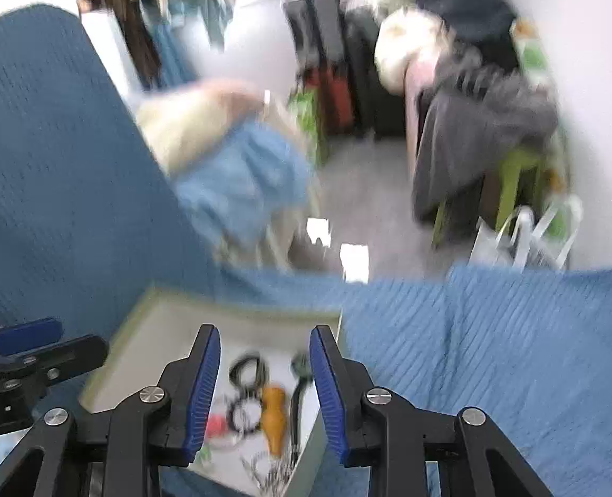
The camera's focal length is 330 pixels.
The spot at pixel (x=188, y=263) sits 0.45 metres from the camera.
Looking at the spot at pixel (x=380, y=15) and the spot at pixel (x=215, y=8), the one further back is the spot at pixel (x=215, y=8).
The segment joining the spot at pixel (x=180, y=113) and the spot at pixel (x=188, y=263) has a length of 0.28 metres.
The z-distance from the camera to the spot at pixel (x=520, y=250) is 0.51 metres.
